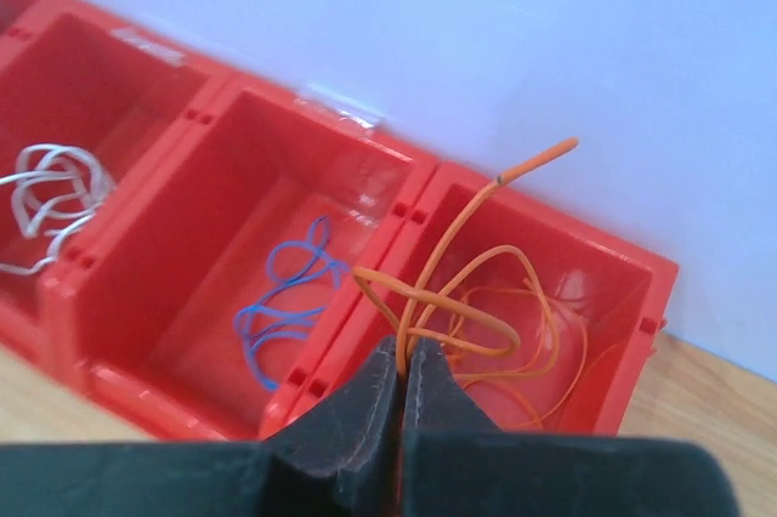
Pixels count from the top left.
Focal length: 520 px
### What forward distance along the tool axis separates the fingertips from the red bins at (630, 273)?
75 mm

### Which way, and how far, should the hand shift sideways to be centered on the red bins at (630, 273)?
100 mm to the right

